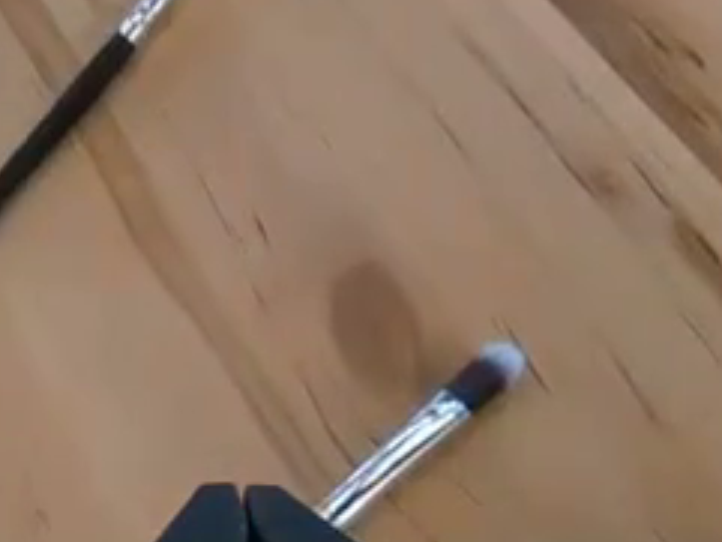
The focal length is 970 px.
At what distance from the camera does point <660, 115> appear in mm? Format: JSON
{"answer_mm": 200}
At what distance from the camera does the brush at <414, 441> appear in mm? Format: JSON
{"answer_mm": 184}
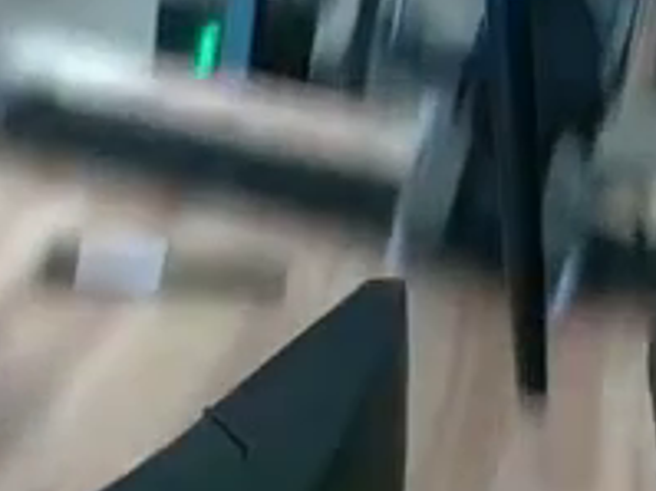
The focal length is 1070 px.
At what distance from the camera does point <123, 103> appear in mm? Format: JSON
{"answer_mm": 781}
At what distance from the camera does point <420, 472> appear in mm? Format: JSON
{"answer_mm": 508}
